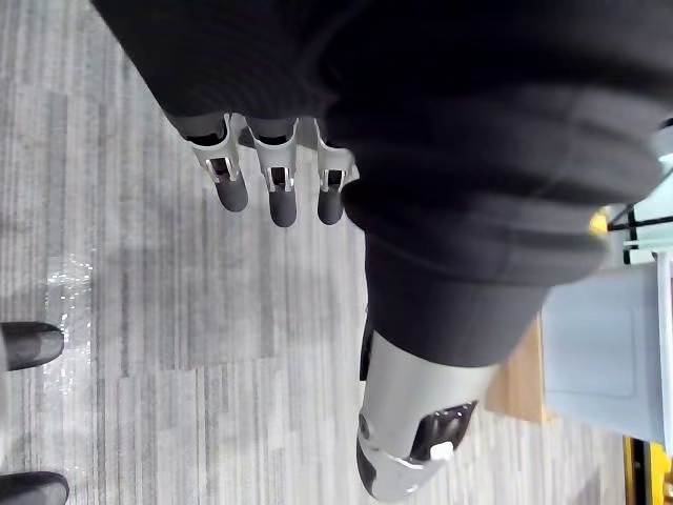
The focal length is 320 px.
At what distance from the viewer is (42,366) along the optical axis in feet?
1.468

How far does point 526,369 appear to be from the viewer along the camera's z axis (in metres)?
1.136

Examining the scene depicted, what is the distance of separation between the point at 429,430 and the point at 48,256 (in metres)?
0.590

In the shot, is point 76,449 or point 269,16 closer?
point 269,16

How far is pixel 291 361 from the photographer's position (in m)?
0.682

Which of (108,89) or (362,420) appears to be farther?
(108,89)

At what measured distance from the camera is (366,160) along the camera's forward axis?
0.205 ft

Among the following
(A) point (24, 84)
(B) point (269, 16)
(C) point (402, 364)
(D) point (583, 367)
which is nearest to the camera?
(B) point (269, 16)

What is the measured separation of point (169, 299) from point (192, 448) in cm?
26.0

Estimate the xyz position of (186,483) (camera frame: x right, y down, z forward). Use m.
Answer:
(-0.266, 0.371, 0.540)

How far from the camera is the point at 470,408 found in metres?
0.083

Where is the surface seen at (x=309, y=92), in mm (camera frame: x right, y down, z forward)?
(-7, -36, 67)

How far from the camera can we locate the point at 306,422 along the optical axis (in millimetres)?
691

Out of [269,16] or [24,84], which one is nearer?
[269,16]

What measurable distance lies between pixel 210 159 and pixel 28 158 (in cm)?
51.9

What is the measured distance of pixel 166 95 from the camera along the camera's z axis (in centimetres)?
8.4

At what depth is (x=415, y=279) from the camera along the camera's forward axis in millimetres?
66

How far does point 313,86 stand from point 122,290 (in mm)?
572

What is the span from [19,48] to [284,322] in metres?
0.606

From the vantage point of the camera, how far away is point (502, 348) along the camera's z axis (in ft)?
0.234

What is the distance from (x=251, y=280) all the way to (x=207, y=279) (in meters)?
0.084

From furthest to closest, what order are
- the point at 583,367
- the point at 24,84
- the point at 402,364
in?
the point at 583,367, the point at 24,84, the point at 402,364

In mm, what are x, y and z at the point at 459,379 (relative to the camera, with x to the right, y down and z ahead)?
(26, 27, 74)
